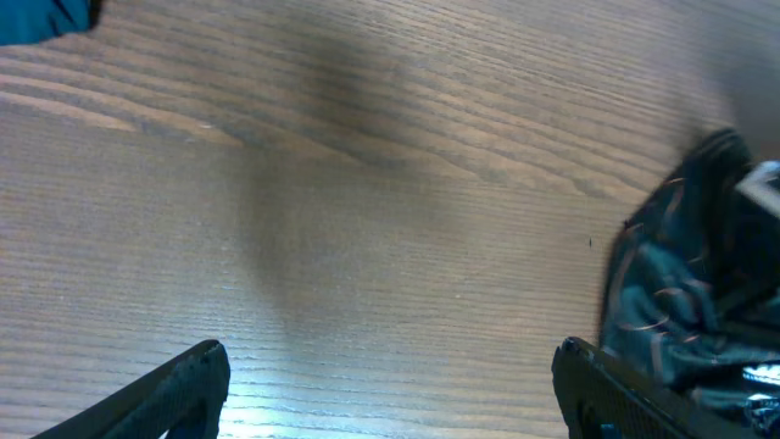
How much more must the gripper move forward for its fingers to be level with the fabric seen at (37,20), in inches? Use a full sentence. Counting only the direction the gripper points, the fabric seen at (37,20) is ahead of the jaw tips by 6.8 in.
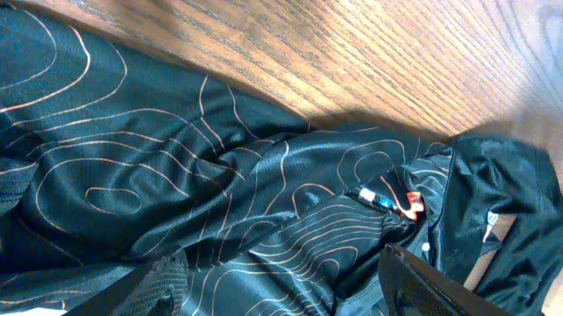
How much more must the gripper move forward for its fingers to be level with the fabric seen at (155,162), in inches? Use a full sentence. Counting only the direction the gripper points, the fabric seen at (155,162) is ahead of the jaw tips by 2.9 in.
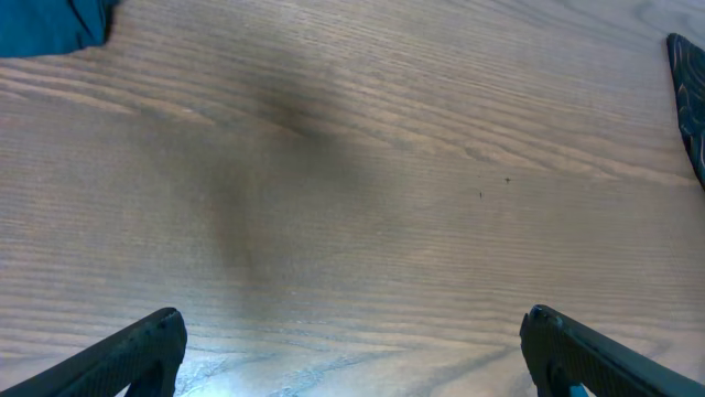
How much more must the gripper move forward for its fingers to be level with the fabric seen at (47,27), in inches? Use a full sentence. Counting only the direction the gripper points, the fabric seen at (47,27) is ahead of the jaw tips by 8.8 in.
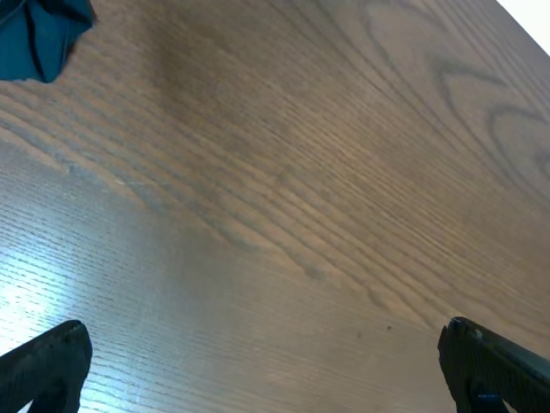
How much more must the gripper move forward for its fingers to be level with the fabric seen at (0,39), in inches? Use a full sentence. Counting only the direction the gripper points, the fabric seen at (0,39) is ahead of the jaw tips by 6.8 in.
